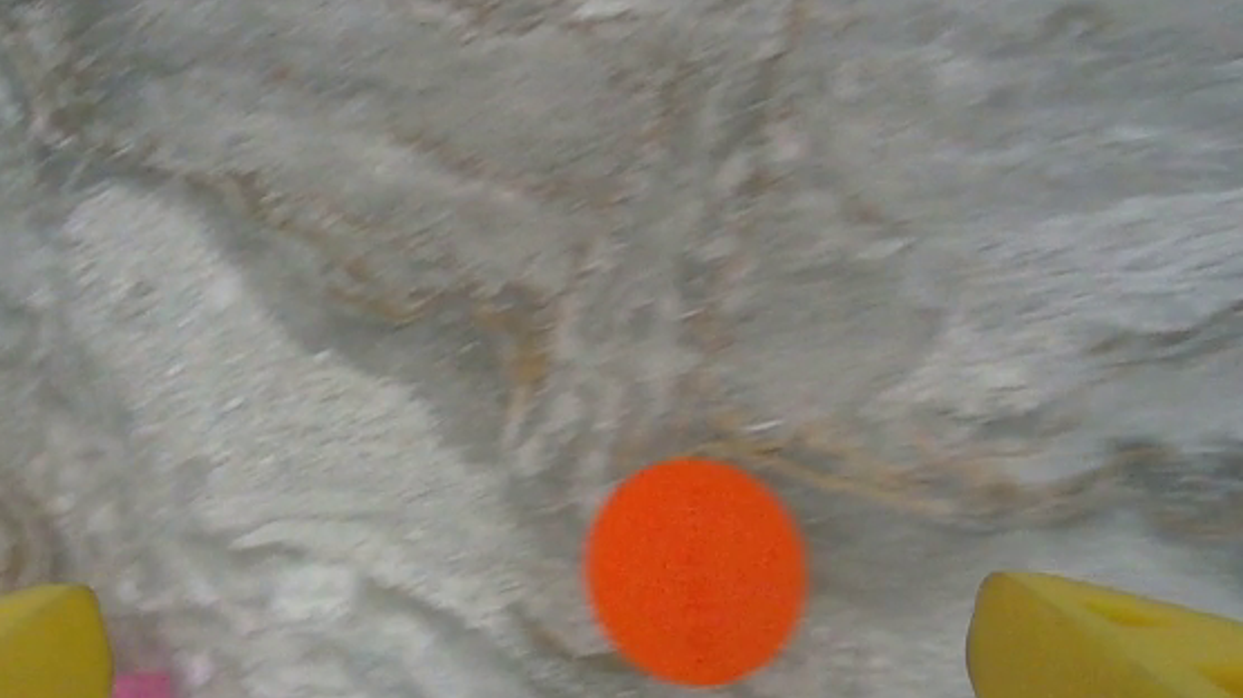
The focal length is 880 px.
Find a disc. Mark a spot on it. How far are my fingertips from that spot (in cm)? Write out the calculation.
Where the fingertips would meet: pixel (540, 622), depth ≈ 9.3 cm
Disc: pixel (698, 571), depth ≈ 19.8 cm
Ahead = object depth − fingertip depth = 19.8 − 9.3 = 10.5 cm
Right of the fingertips ≈ 3.7 cm
Down from the fingertips ≈ 2.8 cm
Distance = √(ahead² + right² + down²) = √(10.5² + 3.7² + 2.8²) = 11.5 cm
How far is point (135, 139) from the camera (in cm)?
28.7
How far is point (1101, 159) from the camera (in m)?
0.229
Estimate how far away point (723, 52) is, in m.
0.258
